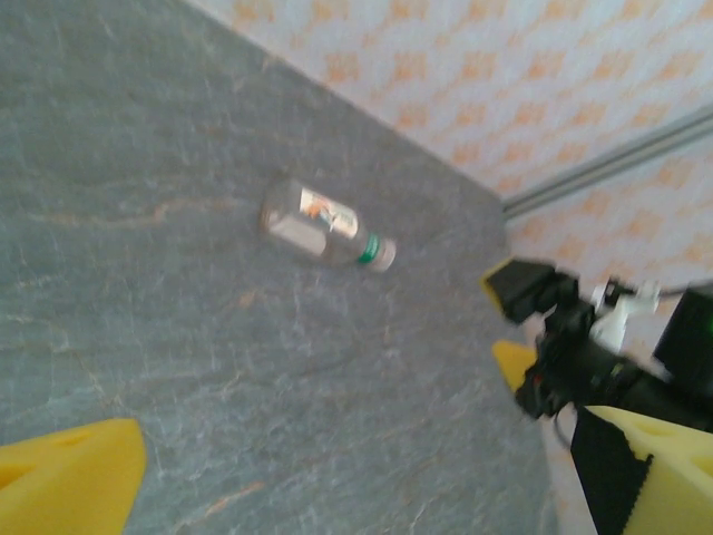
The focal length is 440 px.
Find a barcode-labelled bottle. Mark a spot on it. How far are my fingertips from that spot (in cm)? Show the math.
Where the fingertips would meet: at (356, 430), depth ≈ 9.4 cm
Barcode-labelled bottle: at (303, 217), depth ≈ 43.7 cm
Forward = object depth - fingertip depth = 43.7 - 9.4 = 34.3 cm
Right of the fingertips ≈ -4.8 cm
Down from the fingertips ≈ -8.5 cm
Distance = √(forward² + right² + down²) = √(34.3² + (-4.8)² + (-8.5)²) = 35.7 cm
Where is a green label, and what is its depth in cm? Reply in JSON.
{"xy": [372, 244], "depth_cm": 50.8}
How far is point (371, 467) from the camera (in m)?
0.468
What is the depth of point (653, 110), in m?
0.684
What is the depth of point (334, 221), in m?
0.463
